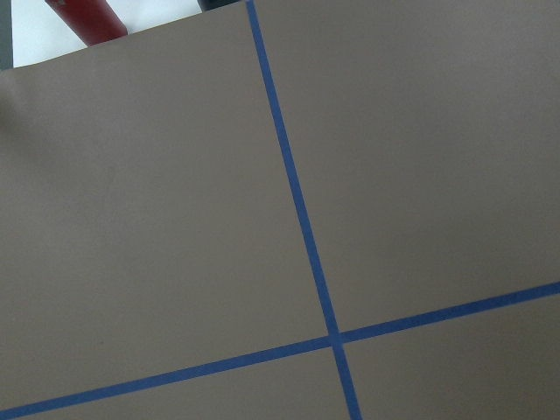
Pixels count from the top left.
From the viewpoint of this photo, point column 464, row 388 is 14 inches away.
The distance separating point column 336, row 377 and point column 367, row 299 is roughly 3 inches.
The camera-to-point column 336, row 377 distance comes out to 14 inches.
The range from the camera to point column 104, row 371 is 15 inches.
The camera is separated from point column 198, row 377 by 15 inches.
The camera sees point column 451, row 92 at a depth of 16 inches.
